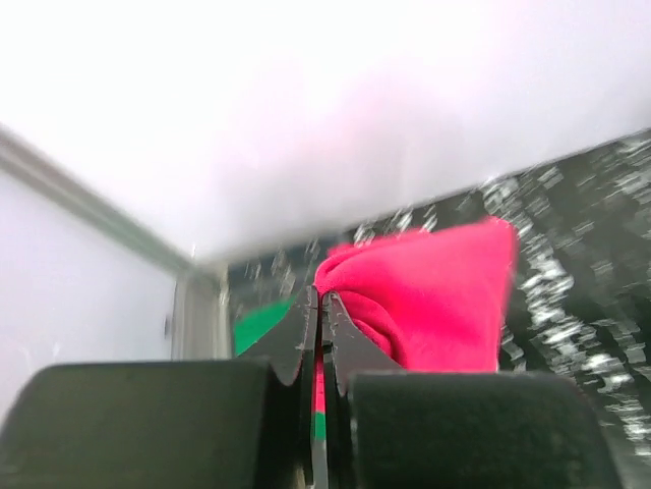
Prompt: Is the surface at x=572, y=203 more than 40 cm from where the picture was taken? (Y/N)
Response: Y

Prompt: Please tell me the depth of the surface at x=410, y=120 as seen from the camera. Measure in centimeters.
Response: 52.4 cm

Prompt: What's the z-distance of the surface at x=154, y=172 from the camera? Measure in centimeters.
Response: 51.9 cm

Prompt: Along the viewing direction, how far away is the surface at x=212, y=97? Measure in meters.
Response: 0.440 m

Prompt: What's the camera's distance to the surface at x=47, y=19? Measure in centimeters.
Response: 34.4 cm

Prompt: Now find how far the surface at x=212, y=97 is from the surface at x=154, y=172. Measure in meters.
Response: 0.144 m

